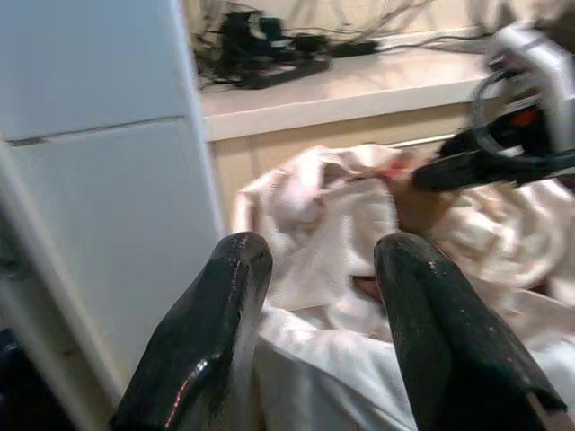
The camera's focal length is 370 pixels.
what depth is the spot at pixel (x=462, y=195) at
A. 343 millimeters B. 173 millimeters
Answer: A
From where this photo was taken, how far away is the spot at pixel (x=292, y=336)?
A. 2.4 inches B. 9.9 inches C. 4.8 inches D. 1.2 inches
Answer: B
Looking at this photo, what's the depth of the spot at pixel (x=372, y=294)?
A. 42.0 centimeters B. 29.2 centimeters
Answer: B
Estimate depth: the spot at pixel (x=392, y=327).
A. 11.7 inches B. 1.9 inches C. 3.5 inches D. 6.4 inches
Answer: C
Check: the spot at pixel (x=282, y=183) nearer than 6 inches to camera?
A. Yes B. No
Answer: B
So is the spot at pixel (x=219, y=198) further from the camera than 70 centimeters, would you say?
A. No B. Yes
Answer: A
